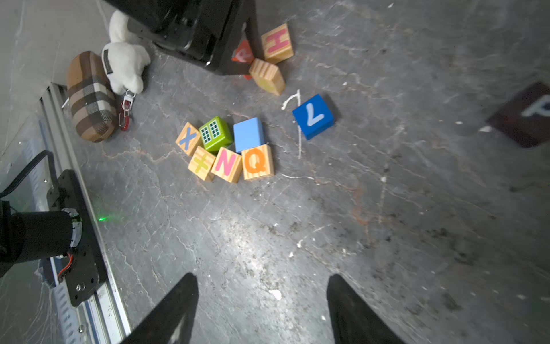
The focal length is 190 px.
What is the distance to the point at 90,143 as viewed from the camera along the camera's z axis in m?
0.33

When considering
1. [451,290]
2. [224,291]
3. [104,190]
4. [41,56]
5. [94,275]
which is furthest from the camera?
[41,56]

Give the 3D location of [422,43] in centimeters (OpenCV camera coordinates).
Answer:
(14.0, -10.6, 17.1)

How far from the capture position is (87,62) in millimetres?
312

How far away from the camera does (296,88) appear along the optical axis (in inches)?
8.21

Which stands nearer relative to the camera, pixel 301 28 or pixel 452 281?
pixel 452 281

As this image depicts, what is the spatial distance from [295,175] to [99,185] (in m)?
0.32

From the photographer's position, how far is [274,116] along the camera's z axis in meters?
0.21

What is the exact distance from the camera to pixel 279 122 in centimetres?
21.1

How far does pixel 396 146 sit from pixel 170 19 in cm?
20.3

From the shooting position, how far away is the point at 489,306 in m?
0.14

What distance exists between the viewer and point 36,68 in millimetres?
382

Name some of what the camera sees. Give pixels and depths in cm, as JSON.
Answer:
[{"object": "white plush", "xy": [125, 62], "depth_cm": 27.2}, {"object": "plaid case", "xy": [89, 98], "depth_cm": 29.0}]

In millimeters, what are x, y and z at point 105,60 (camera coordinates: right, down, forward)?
(-227, -149, 274)

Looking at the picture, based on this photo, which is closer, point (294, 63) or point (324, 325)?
point (324, 325)

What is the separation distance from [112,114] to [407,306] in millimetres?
418

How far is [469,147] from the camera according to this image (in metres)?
0.15

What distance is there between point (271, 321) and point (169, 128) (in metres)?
0.25
